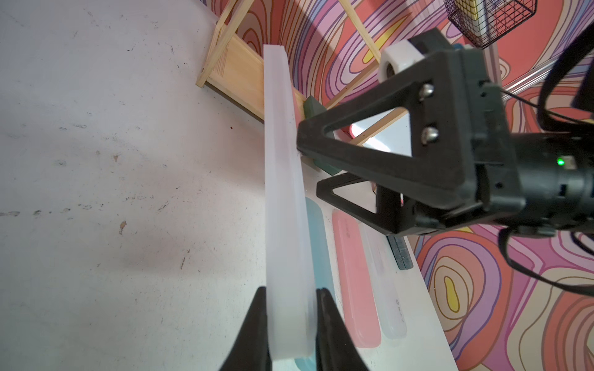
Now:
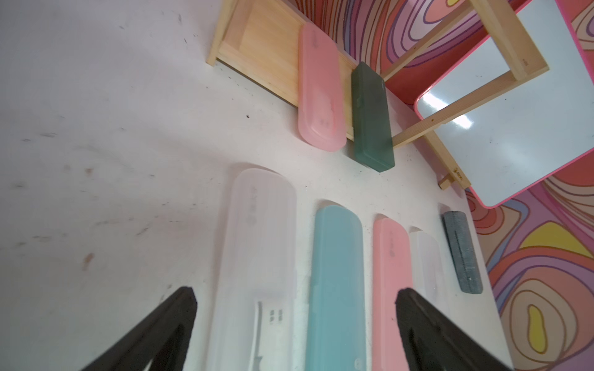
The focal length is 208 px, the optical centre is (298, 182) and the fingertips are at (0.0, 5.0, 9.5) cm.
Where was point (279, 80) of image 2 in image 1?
[253, 102]
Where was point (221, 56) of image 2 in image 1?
[210, 80]
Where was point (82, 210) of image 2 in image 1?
[114, 187]
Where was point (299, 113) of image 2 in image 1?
[266, 129]
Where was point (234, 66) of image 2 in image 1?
[220, 88]
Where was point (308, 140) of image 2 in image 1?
[279, 147]
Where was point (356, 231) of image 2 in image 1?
[321, 217]
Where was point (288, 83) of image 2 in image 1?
[259, 105]
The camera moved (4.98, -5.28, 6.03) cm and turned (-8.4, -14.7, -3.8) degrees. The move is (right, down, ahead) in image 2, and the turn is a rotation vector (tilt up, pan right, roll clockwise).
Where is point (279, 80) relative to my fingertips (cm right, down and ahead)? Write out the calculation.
In image 1: (253, 102)
Lens distortion: small
Without the rotation = (253, 102) rotated by (8.4, 14.7, 3.8) degrees = (313, 65)
Parallax in x = 313 − 279 = 34 px
Pixels from centre = 313 − 298 = 15 px
Depth = (focal length × move right − pixels from centre × move ahead) ÷ parallax = (208 × 4.98 − 15 × 6.03) ÷ 34 = (1035.84 − 90.45) ÷ 34 = 945.39 ÷ 34 = 27.8 cm
Right of the camera ≈ -2.6 cm
Down from the camera ≈ -12.9 cm
From the fingertips = (right, down, depth) − fingertips = (-2.6, -12.9, 27.8) − (0.0, 5.0, 9.5) = (-2.6, -17.9, 18.3) cm
If I closed now, would that point be between the fingertips? no
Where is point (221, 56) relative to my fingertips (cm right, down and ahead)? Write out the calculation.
In image 1: (210, 80)
Lens distortion: small
Without the rotation = (210, 80) rotated by (8.4, 14.7, 3.8) degrees = (271, 44)
Parallax in x = 271 − 221 = 50 px
Pixels from centre = 271 − 298 = -27 px
Depth = (focal length × move right − pixels from centre × move ahead) ÷ parallax = (208 × 4.98 − (-27) × 6.03) ÷ 50 = (1035.84 − (-162.81)) ÷ 50 = 1198.65 ÷ 50 = 24.0 cm
Right of the camera ≈ -8.9 cm
Down from the camera ≈ -13.6 cm
From the fingertips = (right, down, depth) − fingertips = (-8.9, -13.6, 24.0) − (0.0, 5.0, 9.5) = (-8.9, -18.6, 14.5) cm
If I closed now, would that point be between the fingertips? no
